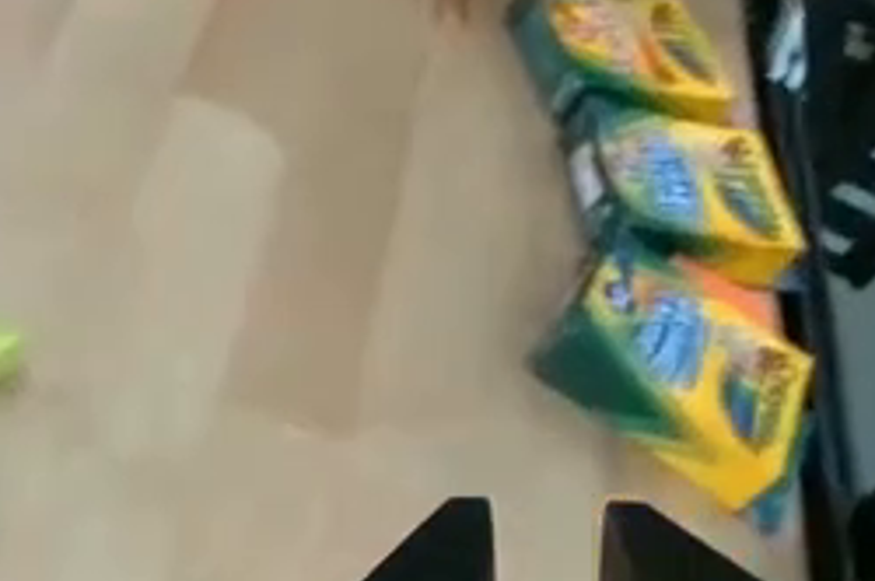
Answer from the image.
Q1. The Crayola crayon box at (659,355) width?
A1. 4.1 inches

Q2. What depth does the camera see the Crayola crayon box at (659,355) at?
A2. 16.9 inches

